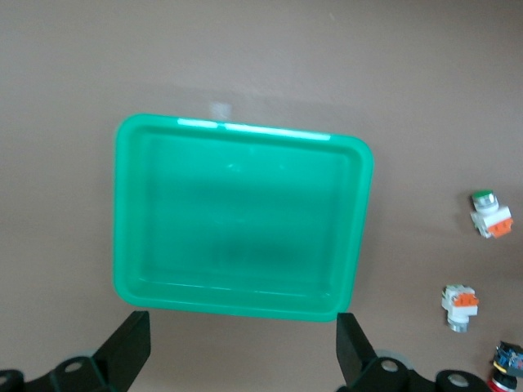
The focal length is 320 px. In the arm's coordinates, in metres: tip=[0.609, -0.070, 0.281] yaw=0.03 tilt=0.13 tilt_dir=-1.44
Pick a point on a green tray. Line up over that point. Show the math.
Green tray: at (240, 216)
Where the gripper would land: (253, 199)
Gap right in the image ≈ -0.020 m
Gap up in the image ≈ -0.024 m
Image right, in the arm's axes = (cos(yaw), sin(yaw)) = (cos(0.03), sin(0.03)) = (1.000, 0.030)
Image up, in the arm's axes = (-sin(yaw), cos(yaw)) = (-0.030, 1.000)
Move = gap right × image right + gap up × image up = -0.020 × (1.000, 0.030) + (-0.024) × (-0.030, 1.000) = (-0.019, -0.025) m
New position = tip + move = (0.609, -0.070) + (-0.019, -0.025) = (0.590, -0.095) m
Length of the move = √((-0.019)² + (-0.025)²) = 0.031 m
Lined up before the move (within 0.02 m)? 0.031 ≥ 0.02, so no
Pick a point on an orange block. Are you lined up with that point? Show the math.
Orange block: at (500, 229)
Where the gripper would land: (253, 199)
Gap right in the image ≈ 0.342 m
Gap up in the image ≈ -0.045 m
Image right, in the arm's axes = (cos(yaw), sin(yaw)) = (cos(0.03), sin(0.03)) = (1.000, 0.030)
Image up, in the arm's axes = (-sin(yaw), cos(yaw)) = (-0.030, 1.000)
Move = gap right × image right + gap up × image up = 0.342 × (1.000, 0.030) + (-0.045) × (-0.030, 1.000) = (0.343, -0.035) m
New position = tip + move = (0.609, -0.070) + (0.343, -0.035) = (0.952, -0.105) m
Length of the move = √(0.343² + (-0.035)²) = 0.345 m
Lined up (within 0.02 m)? 0.345 ≥ 0.02, so no
